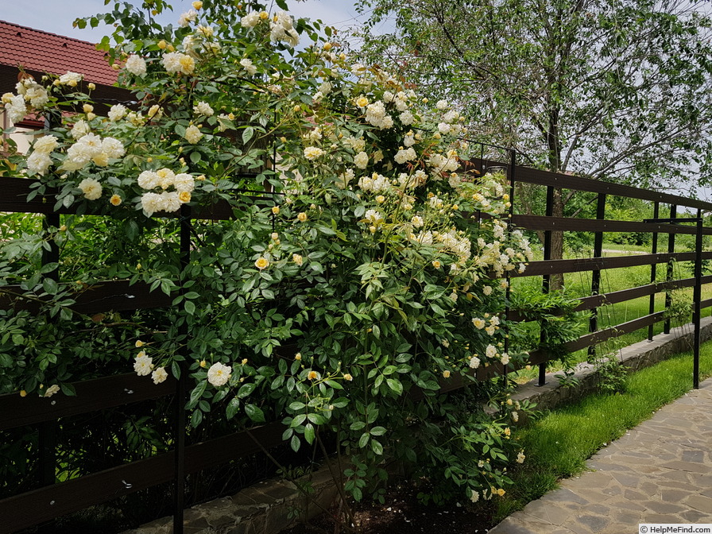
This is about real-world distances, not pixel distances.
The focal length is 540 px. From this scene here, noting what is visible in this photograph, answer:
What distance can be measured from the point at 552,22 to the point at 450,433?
23.9ft

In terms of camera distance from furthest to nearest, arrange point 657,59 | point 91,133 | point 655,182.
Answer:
point 655,182 → point 657,59 → point 91,133

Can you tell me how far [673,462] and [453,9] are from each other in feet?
21.9

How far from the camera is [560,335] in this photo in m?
4.30

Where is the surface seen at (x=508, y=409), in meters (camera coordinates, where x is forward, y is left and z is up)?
(3.23, -0.91, -0.85)

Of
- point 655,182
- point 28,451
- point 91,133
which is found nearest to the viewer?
point 91,133

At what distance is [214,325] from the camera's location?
6.97ft

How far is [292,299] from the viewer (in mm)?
2053

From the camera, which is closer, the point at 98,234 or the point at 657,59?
the point at 98,234

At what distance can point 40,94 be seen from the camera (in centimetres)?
178

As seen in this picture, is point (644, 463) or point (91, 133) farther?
point (644, 463)

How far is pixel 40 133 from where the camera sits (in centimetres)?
181

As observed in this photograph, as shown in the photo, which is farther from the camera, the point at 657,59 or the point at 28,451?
the point at 657,59

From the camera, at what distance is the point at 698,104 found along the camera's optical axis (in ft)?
26.6

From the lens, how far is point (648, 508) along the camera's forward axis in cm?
294

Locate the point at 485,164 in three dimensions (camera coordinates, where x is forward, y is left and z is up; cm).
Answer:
(376, -91, 71)

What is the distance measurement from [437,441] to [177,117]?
6.29ft

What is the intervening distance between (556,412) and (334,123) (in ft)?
10.2

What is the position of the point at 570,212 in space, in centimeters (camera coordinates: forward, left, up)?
(1140, -454, 115)

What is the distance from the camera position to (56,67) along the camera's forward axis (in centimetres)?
1193

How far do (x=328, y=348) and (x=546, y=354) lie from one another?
287 cm

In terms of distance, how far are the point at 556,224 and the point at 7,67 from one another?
12.6ft

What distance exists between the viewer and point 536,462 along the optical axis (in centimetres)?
334
